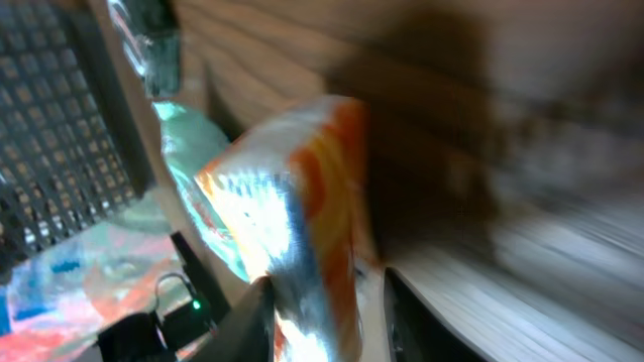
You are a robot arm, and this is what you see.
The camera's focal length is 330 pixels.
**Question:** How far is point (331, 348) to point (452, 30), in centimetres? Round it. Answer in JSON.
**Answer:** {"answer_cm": 9}

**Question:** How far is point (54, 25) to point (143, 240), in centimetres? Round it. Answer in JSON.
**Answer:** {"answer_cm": 75}

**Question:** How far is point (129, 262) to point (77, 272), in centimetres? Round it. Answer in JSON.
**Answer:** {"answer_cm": 14}

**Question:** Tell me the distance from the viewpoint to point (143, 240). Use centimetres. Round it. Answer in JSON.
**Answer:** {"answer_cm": 104}

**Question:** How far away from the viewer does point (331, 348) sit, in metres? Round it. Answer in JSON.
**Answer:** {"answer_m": 0.09}

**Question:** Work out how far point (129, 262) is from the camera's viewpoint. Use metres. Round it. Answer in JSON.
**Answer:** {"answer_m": 1.05}

